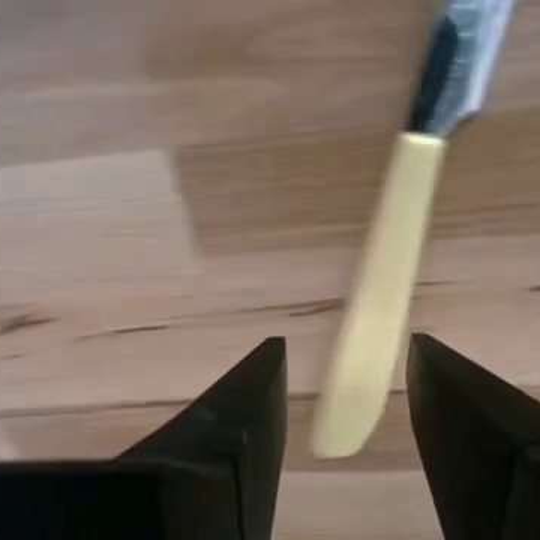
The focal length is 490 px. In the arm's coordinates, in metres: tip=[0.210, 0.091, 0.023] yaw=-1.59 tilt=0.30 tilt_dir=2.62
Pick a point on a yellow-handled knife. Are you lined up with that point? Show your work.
Yellow-handled knife: at (372, 300)
Where the gripper would land: (352, 267)
Gap right in the image ≈ 0.006 m
Gap up in the image ≈ -0.007 m
Image right, in the arm's axes = (cos(yaw), sin(yaw)) = (cos(-1.59), sin(-1.59)) = (-0.019, -1.000)
Image up, in the arm's axes = (-sin(yaw), cos(yaw)) = (1.000, -0.019)
Move = gap right × image right + gap up × image up = 0.006 × (-0.019, -1.000) + (-0.007) × (1.000, -0.019) = (-0.007, -0.006) m
Target = tip + move = (0.210, 0.091) + (-0.007, -0.006) = (0.203, 0.085) m
Distance to move = √((-0.007)² + (-0.006)²) = 0.009 m
Lined up (within 0.02 m)? 0.009 < 0.02, so yes
